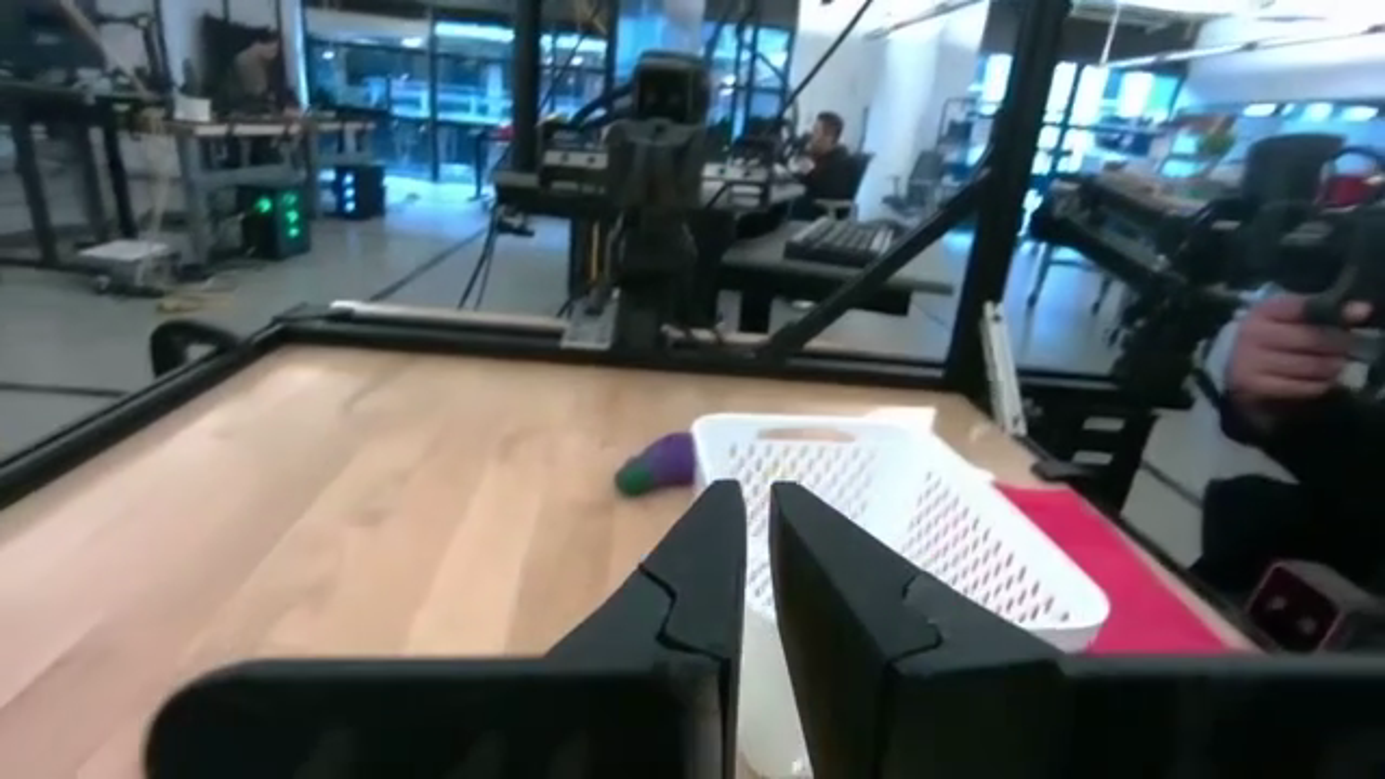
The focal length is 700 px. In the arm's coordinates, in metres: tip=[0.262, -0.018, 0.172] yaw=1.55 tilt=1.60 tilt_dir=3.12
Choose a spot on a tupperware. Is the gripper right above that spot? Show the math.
Tupperware: at (907, 509)
Going straight down, the gripper lands: below the image
Gap right in the image ≈ 0.134 m
Gap up in the image ≈ 0.296 m
Image right, in the arm's axes = (cos(yaw), sin(yaw)) = (cos(1.55), sin(1.55)) = (0.021, 1.000)
Image up, in the arm's axes = (-sin(yaw), cos(yaw)) = (-1.000, 0.021)
Move = gap right × image right + gap up × image up = 0.134 × (0.021, 1.000) + 0.296 × (-1.000, 0.021) = (-0.293, 0.140) m
New position = tip + move = (0.262, -0.018) + (-0.293, 0.140) = (-0.031, 0.122) m
Length of the move = √((-0.293)² + 0.140²) = 0.325 m
Lined up (within 0.02 m)? 0.325 ≥ 0.02, so no
